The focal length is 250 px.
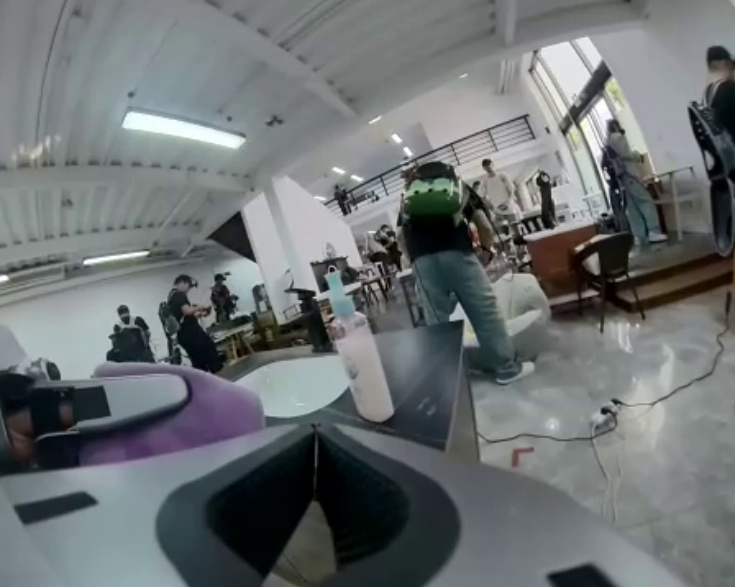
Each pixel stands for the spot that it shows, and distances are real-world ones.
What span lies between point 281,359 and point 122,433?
695 mm

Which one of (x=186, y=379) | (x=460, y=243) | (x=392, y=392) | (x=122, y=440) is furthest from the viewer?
(x=460, y=243)

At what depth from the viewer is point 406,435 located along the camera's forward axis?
25.8 centimetres

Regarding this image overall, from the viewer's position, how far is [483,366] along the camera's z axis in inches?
67.18

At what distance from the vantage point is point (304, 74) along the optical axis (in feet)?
5.842

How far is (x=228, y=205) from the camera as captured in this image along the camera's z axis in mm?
3622

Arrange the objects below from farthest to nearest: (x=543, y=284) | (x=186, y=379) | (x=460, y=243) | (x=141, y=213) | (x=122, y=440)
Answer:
(x=141, y=213) → (x=543, y=284) → (x=460, y=243) → (x=186, y=379) → (x=122, y=440)

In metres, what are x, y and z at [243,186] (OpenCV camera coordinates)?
(-1.828, -1.680, 3.312)

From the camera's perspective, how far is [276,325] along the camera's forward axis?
4.110m

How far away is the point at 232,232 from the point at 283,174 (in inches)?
78.96

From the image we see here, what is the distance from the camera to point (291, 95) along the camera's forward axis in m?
2.136

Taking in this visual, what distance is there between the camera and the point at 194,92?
4.906 feet

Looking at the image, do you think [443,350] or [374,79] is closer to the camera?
[443,350]

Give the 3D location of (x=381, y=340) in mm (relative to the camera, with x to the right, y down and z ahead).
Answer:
(39, 124, 662)

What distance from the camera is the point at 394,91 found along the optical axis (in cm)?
243.8

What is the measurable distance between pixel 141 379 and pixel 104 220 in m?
4.405

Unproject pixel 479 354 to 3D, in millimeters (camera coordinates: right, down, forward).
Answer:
(783, 413, 1665)

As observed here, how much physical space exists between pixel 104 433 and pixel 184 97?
2.694 m

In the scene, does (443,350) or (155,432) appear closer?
(155,432)

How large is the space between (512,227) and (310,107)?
9.801ft

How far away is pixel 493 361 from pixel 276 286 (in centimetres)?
353.5

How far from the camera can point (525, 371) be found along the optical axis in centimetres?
151.9

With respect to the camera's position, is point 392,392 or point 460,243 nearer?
point 392,392
